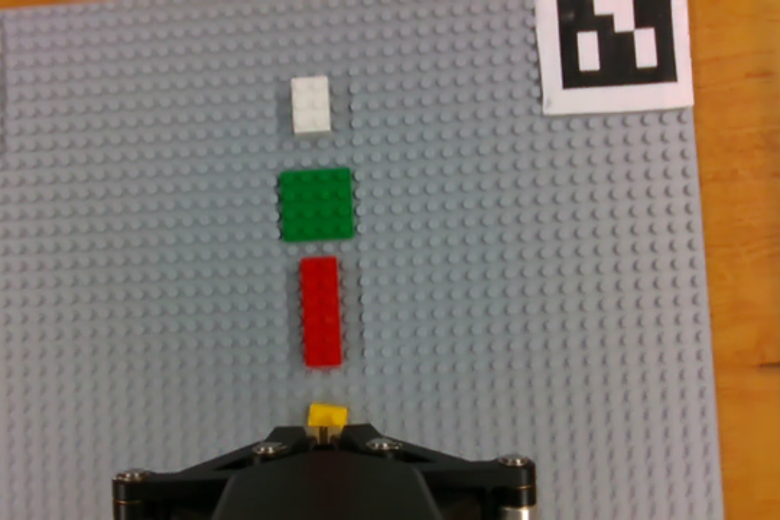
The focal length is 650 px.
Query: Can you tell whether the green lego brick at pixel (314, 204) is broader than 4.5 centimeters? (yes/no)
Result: No
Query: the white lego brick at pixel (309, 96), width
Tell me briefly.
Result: Probably around 1.7 centimeters.
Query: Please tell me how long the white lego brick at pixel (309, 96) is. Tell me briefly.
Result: 2.4 centimeters.
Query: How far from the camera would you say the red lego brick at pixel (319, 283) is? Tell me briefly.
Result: 28.3 centimeters, roughly.
